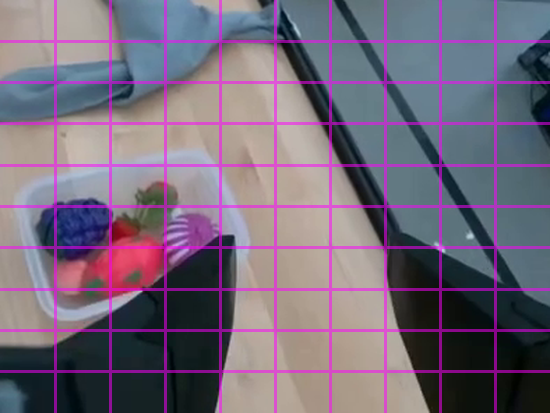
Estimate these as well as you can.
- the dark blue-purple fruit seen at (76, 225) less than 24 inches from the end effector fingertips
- Yes
